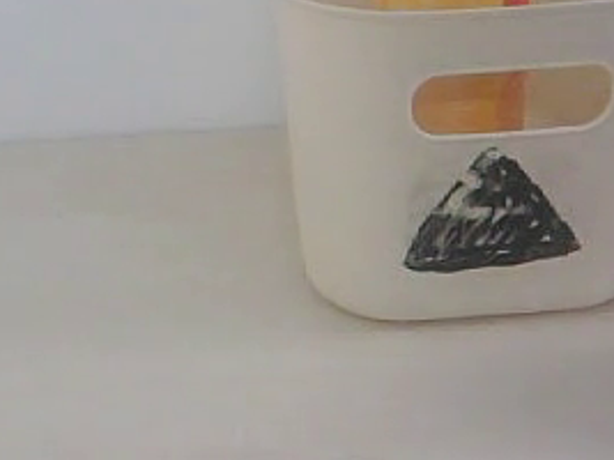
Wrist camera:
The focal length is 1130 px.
Point column 428, row 162 sits 43.7cm from the camera.
In camera coordinates, point column 106, row 136 has a depth of 67.8cm.
Between point column 238, row 288 and point column 415, row 456, the more distant from the lens is point column 238, row 288.
The distance between the camera and point column 389, row 290 comes out to 48.0cm.
The depth of point column 139, row 217 is 58.8cm.
The photo places point column 610, row 295 at a depth of 50.0cm.
